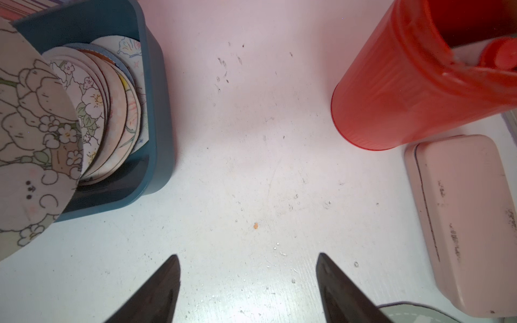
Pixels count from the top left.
Operator: To centre the pale pink case at (464, 201) in the shot, which way should the camera pan, right or left?
Robot: right
Operator: Where would the pale pink case at (464, 201) land, bottom or top, once the image is given a quarter-turn clockwise?
Robot: bottom
